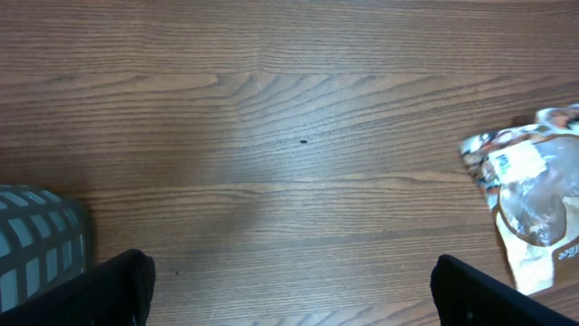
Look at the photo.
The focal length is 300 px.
The white label sticker: left or right of the hand? right
Going 4 inches along the direction the fingers point: short of the white label sticker still? yes
